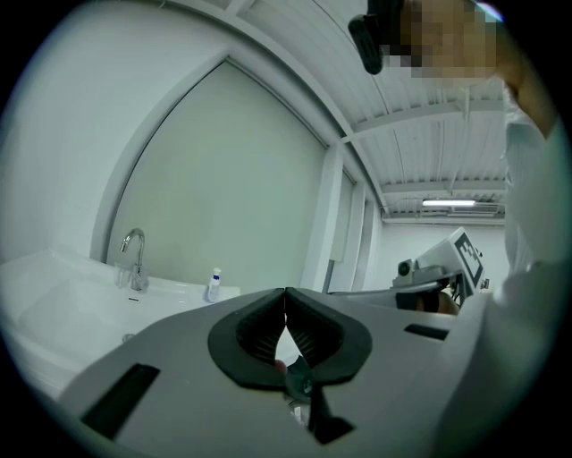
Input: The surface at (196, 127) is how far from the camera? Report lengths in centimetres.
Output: 67.0 centimetres.
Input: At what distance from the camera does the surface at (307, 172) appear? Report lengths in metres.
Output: 1.425 metres.
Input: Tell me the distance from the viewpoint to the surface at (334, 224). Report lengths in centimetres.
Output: 153.9 centimetres.
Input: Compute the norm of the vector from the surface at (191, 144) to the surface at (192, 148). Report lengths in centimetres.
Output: 3.2 centimetres.
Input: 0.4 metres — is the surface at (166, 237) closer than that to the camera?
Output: No.
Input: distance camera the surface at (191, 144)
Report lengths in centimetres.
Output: 67.1 centimetres.
